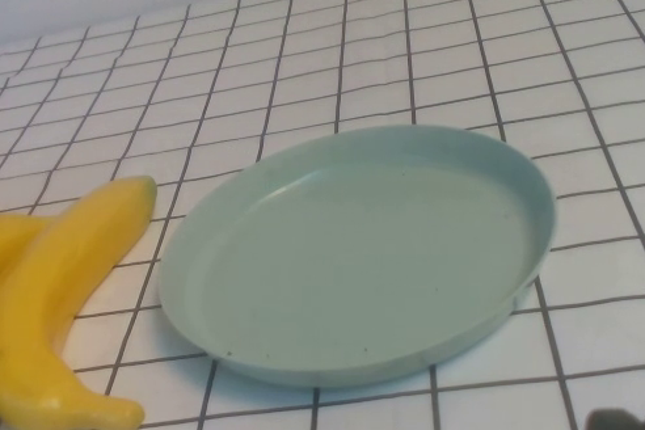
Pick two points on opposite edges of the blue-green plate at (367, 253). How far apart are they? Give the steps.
Actual size ≈ 19.3 cm
Opposite edges: (160, 293), (553, 222)
Apparent size = √((553 − 160)² + (293 − 222)²) = 399 px
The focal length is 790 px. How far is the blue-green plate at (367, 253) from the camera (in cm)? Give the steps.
Depth = focal length × actual size ÷ apparent size = 790 × 19.3 ÷ 399 = 38.2 cm
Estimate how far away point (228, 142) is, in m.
0.541
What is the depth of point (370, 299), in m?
0.379
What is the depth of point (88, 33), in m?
0.775
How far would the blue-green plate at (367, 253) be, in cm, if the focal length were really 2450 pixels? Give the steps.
Depth = focal length × actual size ÷ apparent size = 2450 × 19.3 ÷ 399 = 118.5 cm
